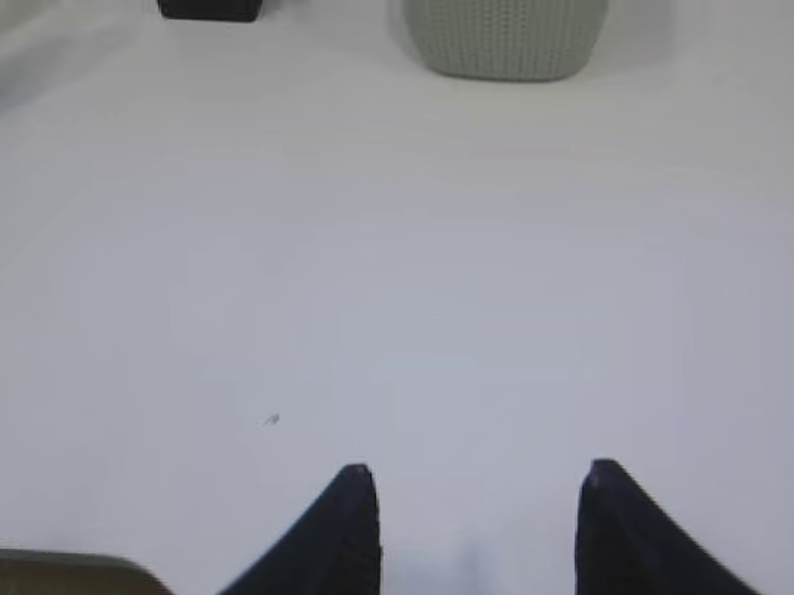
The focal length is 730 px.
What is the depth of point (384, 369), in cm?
39.1
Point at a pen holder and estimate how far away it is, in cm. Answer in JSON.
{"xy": [518, 41], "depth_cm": 48.9}
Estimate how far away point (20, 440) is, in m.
0.370
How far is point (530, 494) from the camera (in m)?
0.351
